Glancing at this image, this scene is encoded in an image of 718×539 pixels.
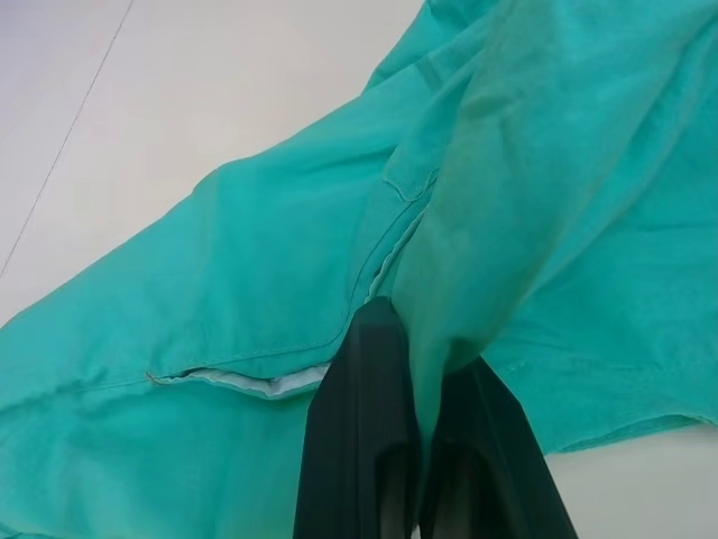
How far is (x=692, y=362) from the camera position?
0.108 metres

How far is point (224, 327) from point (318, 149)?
6.7 cm

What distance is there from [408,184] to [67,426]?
0.121 metres

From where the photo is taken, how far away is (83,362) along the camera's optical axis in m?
0.133

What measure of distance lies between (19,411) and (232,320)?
0.247ft

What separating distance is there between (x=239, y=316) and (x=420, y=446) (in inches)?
2.86

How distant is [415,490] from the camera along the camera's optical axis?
6.4 cm

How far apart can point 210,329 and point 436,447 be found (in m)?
0.080

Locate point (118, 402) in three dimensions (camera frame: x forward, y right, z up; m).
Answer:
(0.127, -0.069, -0.038)

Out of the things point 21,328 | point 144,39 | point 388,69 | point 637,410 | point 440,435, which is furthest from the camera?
point 144,39

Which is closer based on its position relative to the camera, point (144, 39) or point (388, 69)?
point (388, 69)

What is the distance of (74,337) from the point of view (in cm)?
13.8

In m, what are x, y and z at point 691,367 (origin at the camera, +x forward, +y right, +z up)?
(0.108, 0.082, -0.024)

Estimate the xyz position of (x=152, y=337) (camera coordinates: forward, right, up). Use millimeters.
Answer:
(129, -60, -20)

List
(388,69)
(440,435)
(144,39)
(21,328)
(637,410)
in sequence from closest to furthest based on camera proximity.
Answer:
(440,435) < (637,410) < (21,328) < (388,69) < (144,39)

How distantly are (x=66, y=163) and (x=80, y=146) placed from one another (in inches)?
0.55

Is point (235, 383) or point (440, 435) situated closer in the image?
point (440, 435)

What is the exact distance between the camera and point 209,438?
0.115 m

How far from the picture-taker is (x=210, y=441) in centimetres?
11.4

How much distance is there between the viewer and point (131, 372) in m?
0.127

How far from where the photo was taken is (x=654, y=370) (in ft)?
0.355

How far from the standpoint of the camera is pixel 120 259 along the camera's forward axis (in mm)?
153

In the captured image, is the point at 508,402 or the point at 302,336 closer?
the point at 508,402
